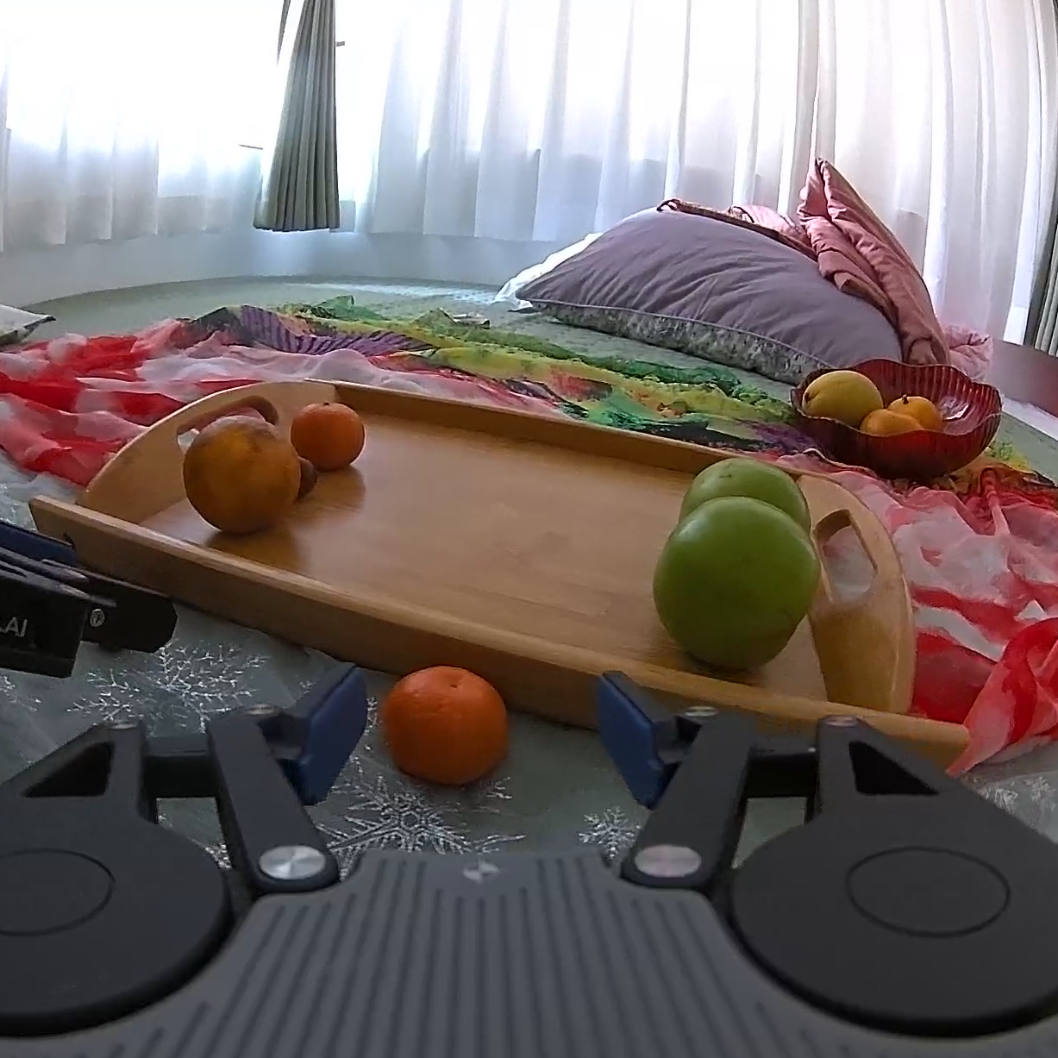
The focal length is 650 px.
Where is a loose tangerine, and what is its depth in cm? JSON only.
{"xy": [446, 724], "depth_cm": 16.1}
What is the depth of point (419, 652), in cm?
19.6
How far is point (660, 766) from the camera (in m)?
0.09
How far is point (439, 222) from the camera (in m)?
1.71
